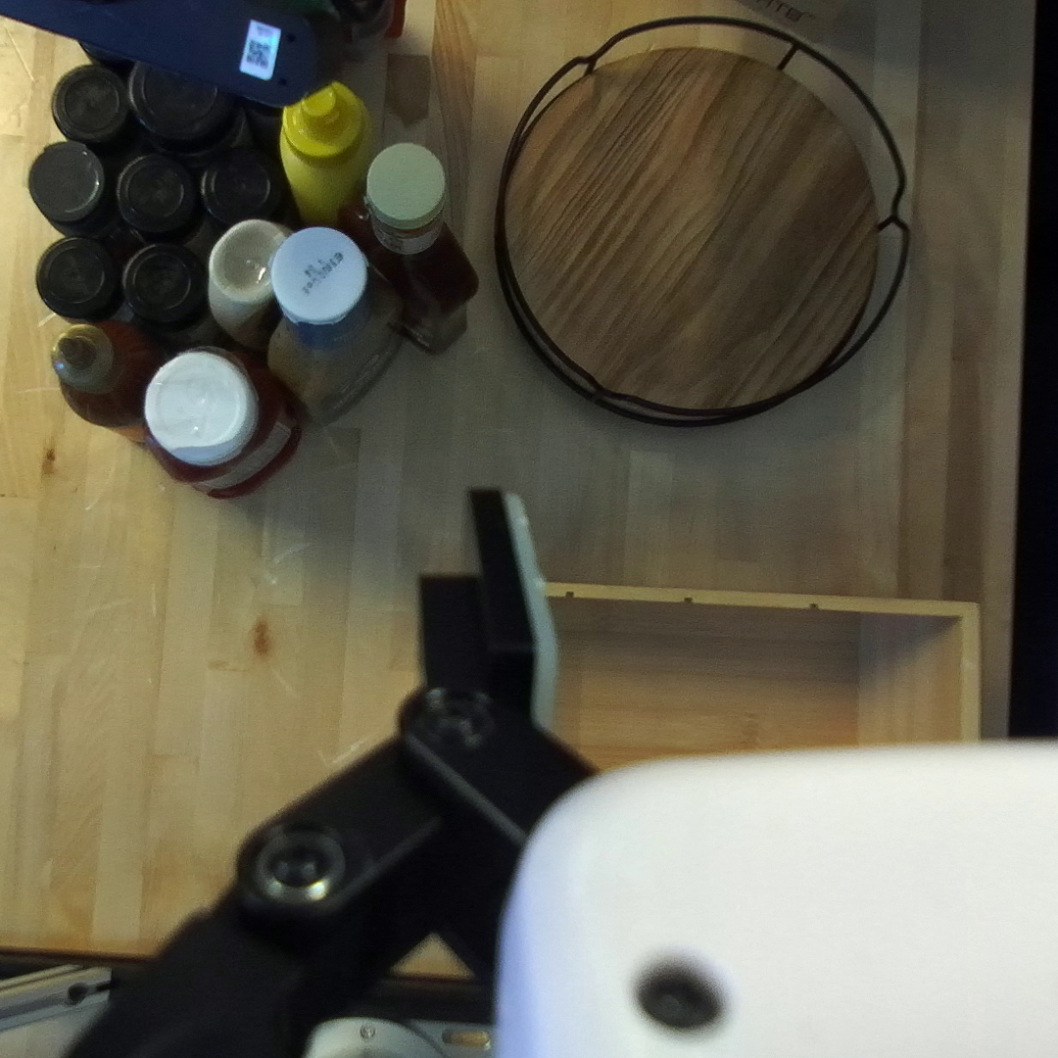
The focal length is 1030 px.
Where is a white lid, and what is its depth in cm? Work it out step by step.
Position in the image: (199, 398)
Edge pixels: (158, 370), (245, 446)
Size in pixels = sqrt((245 - 158)^2 + (446 - 370)^2) = 116 px
Real size: about 5.5 cm
Distance = focal length * real size / size in pixels = 1030 * 5.5 / 116 = 48.8 cm
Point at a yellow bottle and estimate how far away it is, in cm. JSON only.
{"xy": [323, 122], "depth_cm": 50.4}
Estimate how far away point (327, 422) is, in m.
0.64
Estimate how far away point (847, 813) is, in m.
0.09
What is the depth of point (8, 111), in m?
0.66
